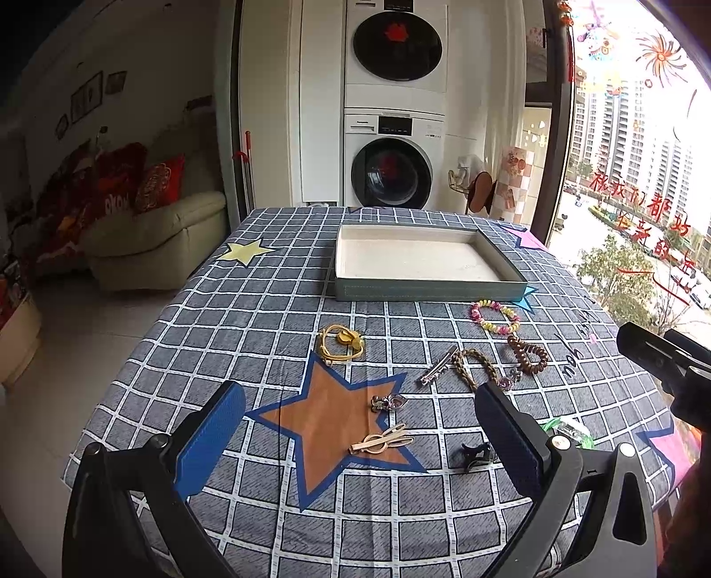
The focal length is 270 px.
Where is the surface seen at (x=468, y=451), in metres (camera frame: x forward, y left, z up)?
(0.199, -0.094, -0.127)

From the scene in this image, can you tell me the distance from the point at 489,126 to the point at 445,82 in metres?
0.373

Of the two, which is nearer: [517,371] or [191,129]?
[517,371]

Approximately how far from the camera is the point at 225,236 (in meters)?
1.434

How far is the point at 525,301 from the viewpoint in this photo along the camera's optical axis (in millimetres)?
384

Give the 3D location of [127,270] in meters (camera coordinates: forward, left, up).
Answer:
(1.069, 1.229, 0.182)

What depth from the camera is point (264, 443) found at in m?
0.206

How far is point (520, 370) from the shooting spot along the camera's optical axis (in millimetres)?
272

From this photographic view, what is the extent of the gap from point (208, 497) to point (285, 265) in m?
0.370

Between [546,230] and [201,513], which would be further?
[546,230]

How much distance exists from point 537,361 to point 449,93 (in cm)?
163.8

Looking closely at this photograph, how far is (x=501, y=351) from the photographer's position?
0.975 feet

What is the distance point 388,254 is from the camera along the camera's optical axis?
0.483 meters

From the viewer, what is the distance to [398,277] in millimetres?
421

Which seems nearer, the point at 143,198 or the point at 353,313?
the point at 353,313

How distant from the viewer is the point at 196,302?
1.200 ft

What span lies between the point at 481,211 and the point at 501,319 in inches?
49.98
